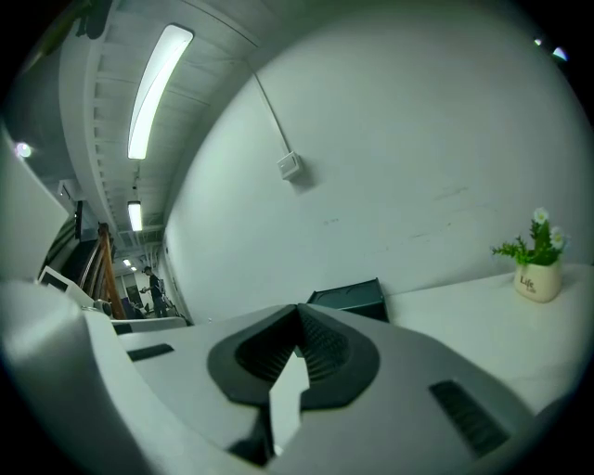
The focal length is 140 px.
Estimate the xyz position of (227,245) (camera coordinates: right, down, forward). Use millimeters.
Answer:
(-470, 62, 896)

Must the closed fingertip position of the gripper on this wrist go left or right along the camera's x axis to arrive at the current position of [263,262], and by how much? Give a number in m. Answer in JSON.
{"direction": "left", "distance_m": 0.173}

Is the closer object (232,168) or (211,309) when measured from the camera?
(232,168)

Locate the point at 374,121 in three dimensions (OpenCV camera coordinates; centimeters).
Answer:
(26.5, -39.2, 36.4)

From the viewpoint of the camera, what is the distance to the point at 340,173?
0.461 meters

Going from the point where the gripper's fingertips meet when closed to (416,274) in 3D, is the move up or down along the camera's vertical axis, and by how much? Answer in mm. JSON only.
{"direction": "down", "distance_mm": 70}

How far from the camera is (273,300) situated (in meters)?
0.727

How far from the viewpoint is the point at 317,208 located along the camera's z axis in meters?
0.525

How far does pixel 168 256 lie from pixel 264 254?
10.910 ft

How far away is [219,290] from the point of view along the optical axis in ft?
3.584

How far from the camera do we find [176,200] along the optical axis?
155.0cm

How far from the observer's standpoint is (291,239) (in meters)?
0.606

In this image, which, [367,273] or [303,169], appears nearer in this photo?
[367,273]

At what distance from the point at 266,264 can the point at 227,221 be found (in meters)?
0.411

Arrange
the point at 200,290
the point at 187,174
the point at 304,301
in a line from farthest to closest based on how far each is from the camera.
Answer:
the point at 200,290
the point at 187,174
the point at 304,301

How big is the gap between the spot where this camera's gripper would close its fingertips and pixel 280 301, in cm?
66.3

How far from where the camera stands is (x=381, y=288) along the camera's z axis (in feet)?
1.411

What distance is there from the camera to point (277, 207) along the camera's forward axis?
627 millimetres

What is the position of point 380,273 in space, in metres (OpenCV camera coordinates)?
(0.288, 0.127, 0.431)

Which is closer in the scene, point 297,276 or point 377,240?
point 377,240

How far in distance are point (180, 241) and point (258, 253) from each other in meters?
1.664

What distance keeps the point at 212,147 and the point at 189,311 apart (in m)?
2.847

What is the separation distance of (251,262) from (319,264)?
416mm

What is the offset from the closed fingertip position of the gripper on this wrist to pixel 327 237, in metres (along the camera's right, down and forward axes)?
(0.121, -0.050, 0.414)

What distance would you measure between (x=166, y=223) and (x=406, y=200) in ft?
11.142

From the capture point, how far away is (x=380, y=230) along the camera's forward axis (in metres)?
0.418

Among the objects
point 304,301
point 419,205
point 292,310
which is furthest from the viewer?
point 304,301
